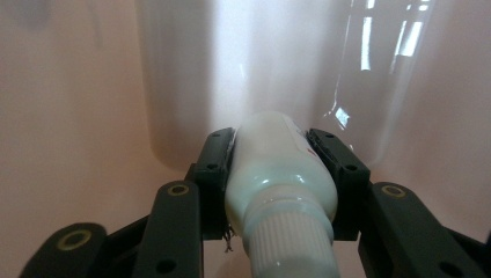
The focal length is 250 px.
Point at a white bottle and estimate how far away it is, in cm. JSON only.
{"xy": [280, 195], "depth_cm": 6.6}
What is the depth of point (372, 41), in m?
0.12
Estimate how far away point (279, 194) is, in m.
0.07
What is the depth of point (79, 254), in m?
0.05
